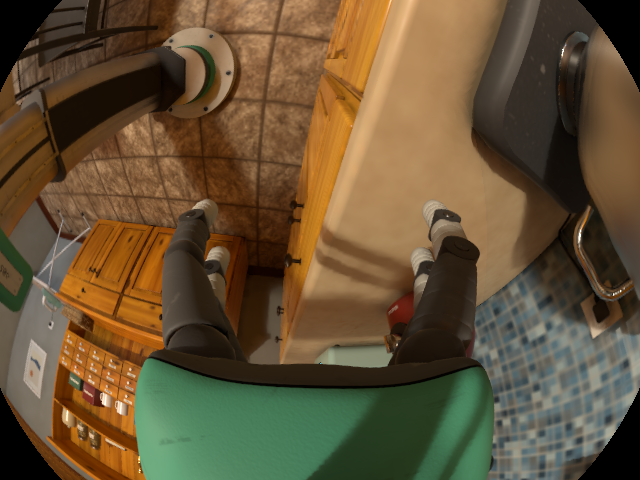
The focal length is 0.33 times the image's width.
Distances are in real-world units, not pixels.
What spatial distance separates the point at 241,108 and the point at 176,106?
1.163ft

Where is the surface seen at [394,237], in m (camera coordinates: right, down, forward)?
(0.088, -0.003, 0.241)

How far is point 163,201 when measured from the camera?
123.9cm

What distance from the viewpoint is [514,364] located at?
11.94 inches

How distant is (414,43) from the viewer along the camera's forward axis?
0.091 m

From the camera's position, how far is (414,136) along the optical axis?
0.486 ft

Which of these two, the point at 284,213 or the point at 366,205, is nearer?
the point at 366,205

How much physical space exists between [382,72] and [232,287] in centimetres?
131.4

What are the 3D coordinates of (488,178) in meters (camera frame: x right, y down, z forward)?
(0.183, -0.067, 0.174)

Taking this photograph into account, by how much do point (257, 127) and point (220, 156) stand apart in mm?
284

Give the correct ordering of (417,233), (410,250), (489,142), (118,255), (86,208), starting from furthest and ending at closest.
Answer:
(86,208), (118,255), (410,250), (417,233), (489,142)

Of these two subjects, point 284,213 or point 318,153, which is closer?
point 318,153

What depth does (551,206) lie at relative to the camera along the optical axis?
0.197 meters

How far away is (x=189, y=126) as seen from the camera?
884 millimetres

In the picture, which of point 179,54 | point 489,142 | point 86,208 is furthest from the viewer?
point 86,208

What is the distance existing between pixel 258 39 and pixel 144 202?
53.99 inches

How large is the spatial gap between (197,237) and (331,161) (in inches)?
8.94

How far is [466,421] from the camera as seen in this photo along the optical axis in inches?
0.79

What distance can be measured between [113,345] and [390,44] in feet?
7.085

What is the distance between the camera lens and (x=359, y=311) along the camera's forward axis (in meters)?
0.406

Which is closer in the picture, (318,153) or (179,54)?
(318,153)

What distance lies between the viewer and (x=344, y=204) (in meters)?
0.203

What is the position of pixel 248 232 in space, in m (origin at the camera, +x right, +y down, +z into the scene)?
(-0.533, -0.056, 1.523)
